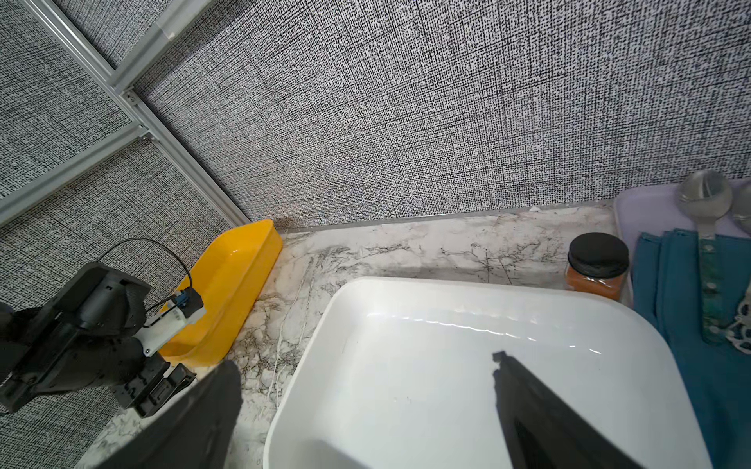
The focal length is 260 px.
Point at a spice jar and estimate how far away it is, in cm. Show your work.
Position in the image: (595, 266)
Endpoints: (590, 292), (605, 233)
Span in the image = √((605 - 590)² + (292 - 233)²) = 61 px
True span ≈ 5.5 cm
Depth = focal length · true span / span in the image = 260 · 5.5 / 61 = 23.4 cm
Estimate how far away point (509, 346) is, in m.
0.323
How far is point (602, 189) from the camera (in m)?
0.415
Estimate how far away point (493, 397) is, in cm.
29.6
